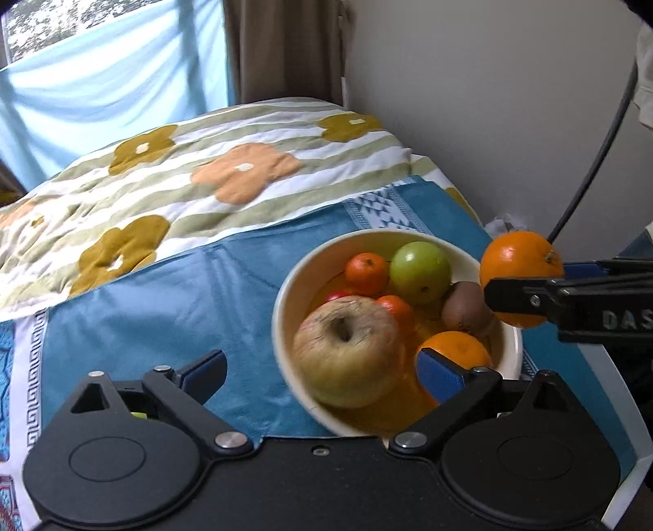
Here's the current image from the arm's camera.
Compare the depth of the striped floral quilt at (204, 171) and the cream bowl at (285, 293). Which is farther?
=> striped floral quilt
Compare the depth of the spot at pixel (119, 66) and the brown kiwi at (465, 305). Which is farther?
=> spot at pixel (119, 66)
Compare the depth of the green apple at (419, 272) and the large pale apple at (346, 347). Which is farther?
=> green apple
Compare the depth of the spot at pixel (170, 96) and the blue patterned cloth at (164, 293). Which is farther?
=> spot at pixel (170, 96)
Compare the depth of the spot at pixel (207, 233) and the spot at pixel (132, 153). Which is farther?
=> spot at pixel (132, 153)
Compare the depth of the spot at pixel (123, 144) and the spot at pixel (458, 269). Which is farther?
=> spot at pixel (123, 144)
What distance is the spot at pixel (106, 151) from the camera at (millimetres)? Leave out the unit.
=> 869
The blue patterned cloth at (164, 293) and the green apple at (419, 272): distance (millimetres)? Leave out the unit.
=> 239
